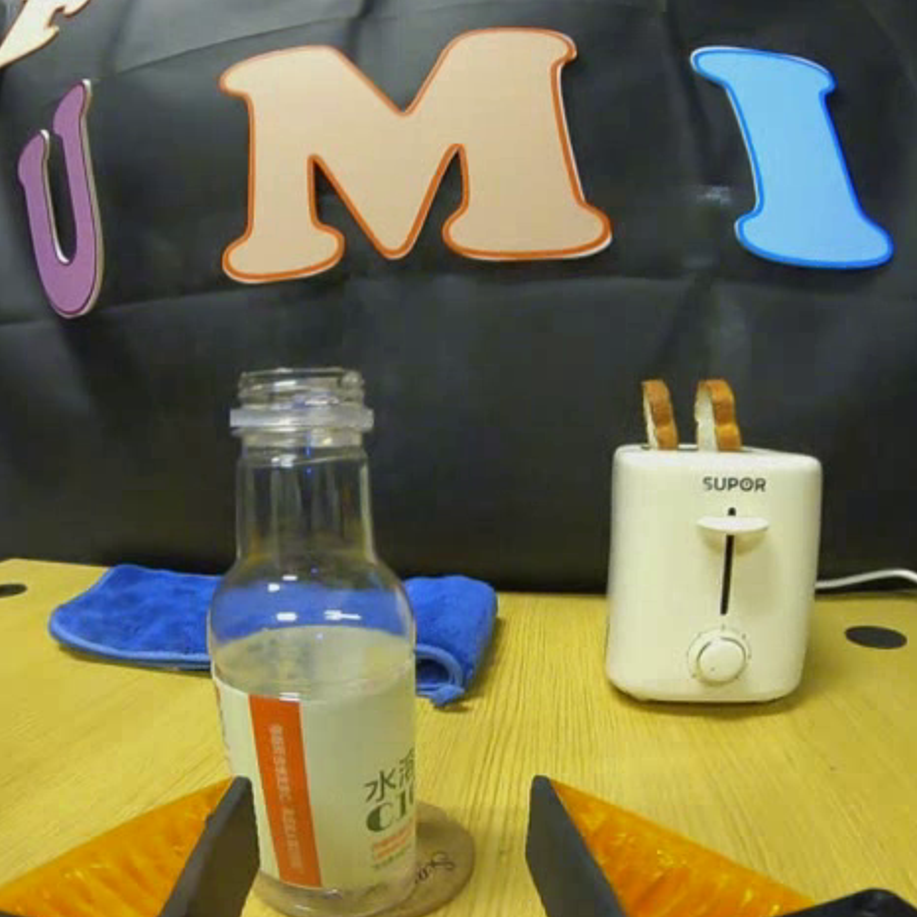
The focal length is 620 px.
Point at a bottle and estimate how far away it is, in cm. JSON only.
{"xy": [313, 662], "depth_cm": 15.4}
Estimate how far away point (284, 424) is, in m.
0.16
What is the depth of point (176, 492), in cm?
69.0
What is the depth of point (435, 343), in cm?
56.3
